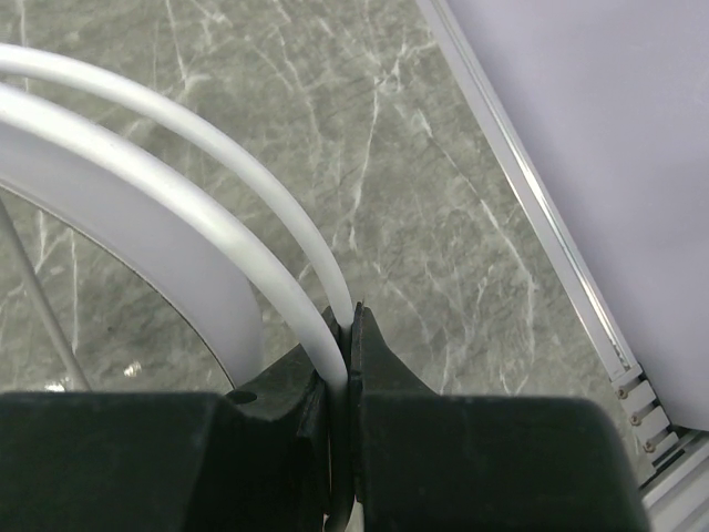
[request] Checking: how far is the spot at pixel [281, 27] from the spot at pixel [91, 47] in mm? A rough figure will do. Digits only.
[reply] 165
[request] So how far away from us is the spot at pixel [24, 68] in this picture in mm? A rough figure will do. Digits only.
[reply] 97
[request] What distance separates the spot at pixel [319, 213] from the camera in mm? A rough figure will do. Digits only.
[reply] 383
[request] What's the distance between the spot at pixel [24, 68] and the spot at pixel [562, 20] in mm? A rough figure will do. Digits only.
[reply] 444
